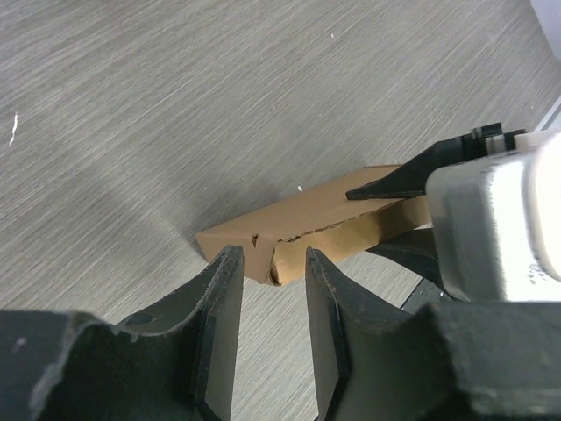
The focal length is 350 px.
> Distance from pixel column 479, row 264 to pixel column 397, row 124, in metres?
about 0.35 m
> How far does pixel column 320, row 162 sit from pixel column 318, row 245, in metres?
about 0.18 m
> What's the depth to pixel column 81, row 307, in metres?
about 0.26 m
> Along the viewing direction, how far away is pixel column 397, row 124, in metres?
about 0.41 m
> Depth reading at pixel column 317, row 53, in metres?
about 0.36 m
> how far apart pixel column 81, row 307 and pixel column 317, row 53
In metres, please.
about 0.33 m
